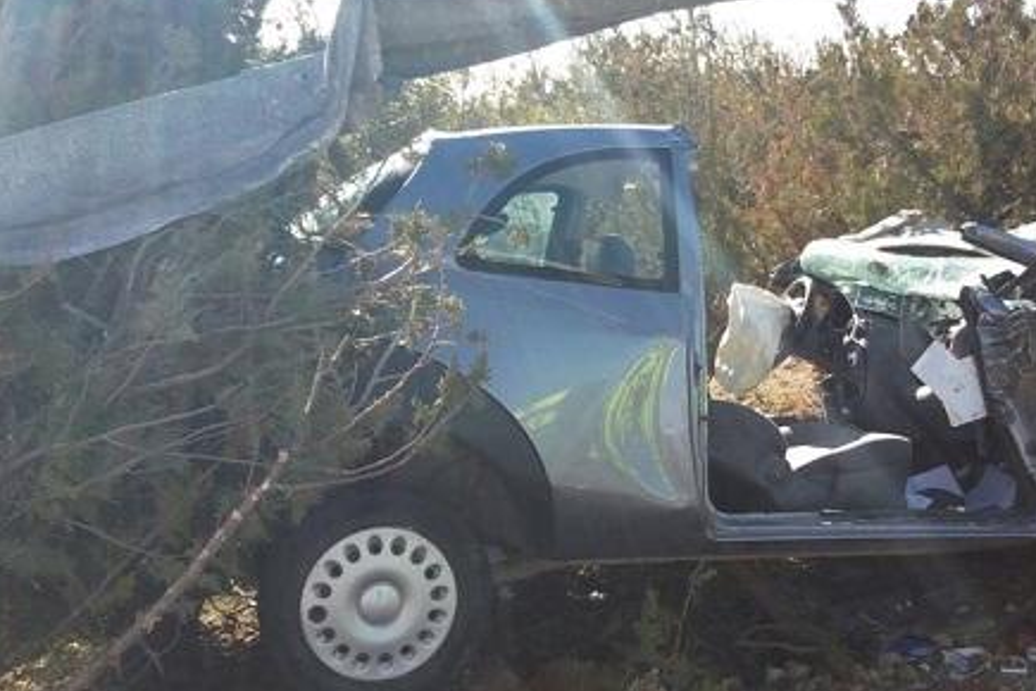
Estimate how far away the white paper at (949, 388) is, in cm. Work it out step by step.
Edges: (929, 345), (982, 419)
Actual span ≈ 35.7 cm
Span in pixels = √((982 - 929)² + (419 - 345)²) = 91 px
Focal length ≈ 1220 px
Depth = focal length · actual span / span in pixels = 1220 · 35.7 / 91 = 478.6 cm
